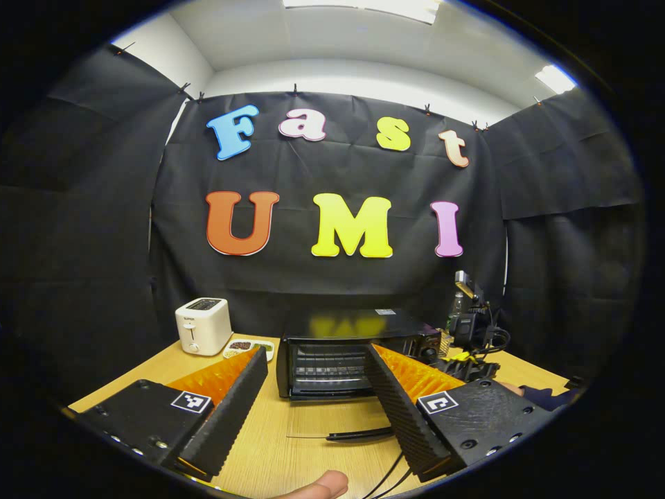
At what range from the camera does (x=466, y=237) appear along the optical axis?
93.4 centimetres

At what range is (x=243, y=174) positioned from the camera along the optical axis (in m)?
0.82

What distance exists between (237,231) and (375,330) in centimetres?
65.8

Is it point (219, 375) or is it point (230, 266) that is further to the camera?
point (230, 266)

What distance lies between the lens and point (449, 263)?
0.91 meters

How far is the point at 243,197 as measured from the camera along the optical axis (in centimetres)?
82.0

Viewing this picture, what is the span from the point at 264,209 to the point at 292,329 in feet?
1.93

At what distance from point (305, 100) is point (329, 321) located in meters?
1.14

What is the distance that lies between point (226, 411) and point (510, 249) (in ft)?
4.14

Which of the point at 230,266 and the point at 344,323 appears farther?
the point at 230,266

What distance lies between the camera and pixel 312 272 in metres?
0.83

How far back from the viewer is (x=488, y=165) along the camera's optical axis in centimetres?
95.7

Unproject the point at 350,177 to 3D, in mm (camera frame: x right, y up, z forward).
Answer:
(82, 352, 910)

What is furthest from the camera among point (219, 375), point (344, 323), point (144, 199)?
point (144, 199)

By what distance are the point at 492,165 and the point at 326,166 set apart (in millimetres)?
986

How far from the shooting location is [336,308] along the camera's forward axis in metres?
0.83

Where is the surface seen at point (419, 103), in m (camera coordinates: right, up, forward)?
(0.594, 1.102, 1.083)

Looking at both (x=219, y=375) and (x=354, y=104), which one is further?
(x=354, y=104)

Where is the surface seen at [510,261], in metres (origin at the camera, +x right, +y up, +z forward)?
(0.915, -0.060, 0.858)

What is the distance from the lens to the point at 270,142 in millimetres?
851

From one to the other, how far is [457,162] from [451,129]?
29.2 cm

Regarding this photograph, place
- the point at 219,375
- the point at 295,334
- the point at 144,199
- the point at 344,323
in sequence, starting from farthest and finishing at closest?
the point at 144,199
the point at 344,323
the point at 295,334
the point at 219,375

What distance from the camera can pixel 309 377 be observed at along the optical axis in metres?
0.39
